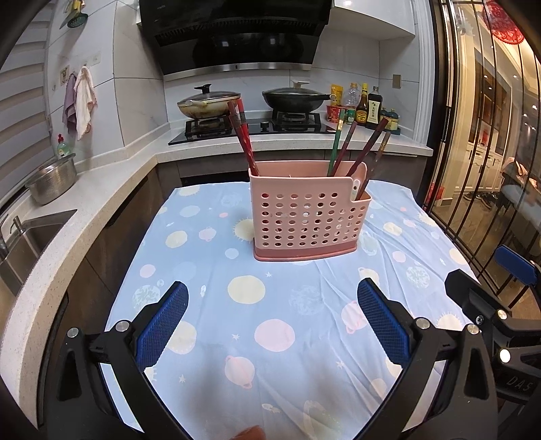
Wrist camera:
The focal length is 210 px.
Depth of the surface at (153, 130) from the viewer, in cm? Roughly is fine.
92 cm
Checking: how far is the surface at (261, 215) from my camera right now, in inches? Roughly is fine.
11 in
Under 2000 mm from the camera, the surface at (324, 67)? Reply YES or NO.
YES
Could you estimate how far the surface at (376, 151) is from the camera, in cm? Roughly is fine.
79 cm
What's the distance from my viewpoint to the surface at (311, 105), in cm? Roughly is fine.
88 cm
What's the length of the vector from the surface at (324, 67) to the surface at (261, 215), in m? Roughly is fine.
1.28 m
